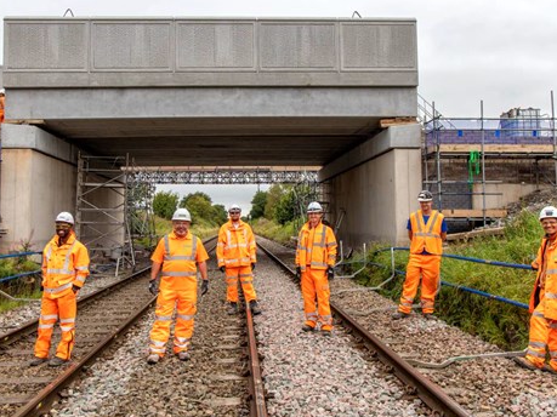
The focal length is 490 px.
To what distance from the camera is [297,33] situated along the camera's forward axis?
12663 mm

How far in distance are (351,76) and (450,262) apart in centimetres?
557

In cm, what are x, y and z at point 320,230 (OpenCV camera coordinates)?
(62, 33, 723)

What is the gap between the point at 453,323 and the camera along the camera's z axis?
784cm

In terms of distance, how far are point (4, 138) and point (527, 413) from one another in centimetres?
1277

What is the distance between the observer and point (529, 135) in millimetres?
14046

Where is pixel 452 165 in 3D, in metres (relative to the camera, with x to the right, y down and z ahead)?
(5.21, -1.30, 14.99)

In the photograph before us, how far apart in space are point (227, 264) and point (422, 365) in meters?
4.20

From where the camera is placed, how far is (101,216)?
65.4ft

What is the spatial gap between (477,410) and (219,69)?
1031 centimetres

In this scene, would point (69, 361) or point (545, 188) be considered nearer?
point (69, 361)

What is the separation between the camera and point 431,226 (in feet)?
25.1

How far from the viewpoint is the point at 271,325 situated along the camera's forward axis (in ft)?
24.9

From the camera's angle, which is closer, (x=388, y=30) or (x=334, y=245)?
(x=334, y=245)

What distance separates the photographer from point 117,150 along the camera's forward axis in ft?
60.9

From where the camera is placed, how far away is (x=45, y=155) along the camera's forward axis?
13.3m

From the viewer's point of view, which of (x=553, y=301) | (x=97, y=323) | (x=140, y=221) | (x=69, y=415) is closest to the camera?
(x=69, y=415)

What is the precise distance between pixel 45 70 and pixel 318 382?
1094 centimetres

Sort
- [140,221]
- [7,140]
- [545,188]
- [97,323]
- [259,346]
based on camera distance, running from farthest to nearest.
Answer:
1. [140,221]
2. [545,188]
3. [7,140]
4. [97,323]
5. [259,346]

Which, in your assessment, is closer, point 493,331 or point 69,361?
point 69,361

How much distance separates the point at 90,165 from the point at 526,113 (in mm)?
15336

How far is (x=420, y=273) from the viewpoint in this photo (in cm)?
779

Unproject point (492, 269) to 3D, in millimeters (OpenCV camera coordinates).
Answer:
(3446, 991, 8094)
